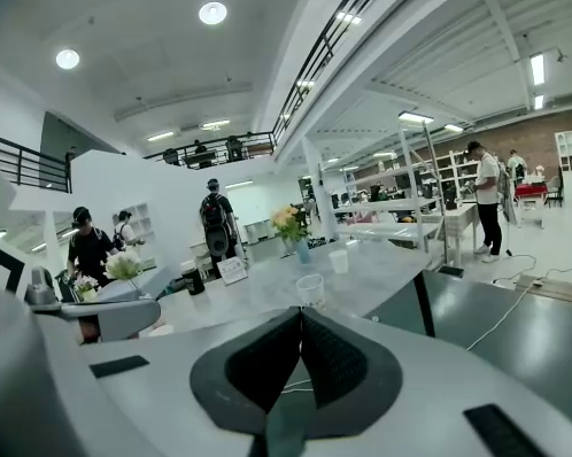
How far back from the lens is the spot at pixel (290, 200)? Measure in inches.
It's 237.5 inches away.
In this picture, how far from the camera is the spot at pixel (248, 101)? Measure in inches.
Depth: 216.2 inches.
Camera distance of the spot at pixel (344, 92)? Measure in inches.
75.5 inches.
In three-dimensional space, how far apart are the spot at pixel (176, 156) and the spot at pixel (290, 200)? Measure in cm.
400.6 centimeters or so.
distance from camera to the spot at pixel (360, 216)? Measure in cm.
Close to 417.0 centimeters.
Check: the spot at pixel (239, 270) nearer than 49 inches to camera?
Yes
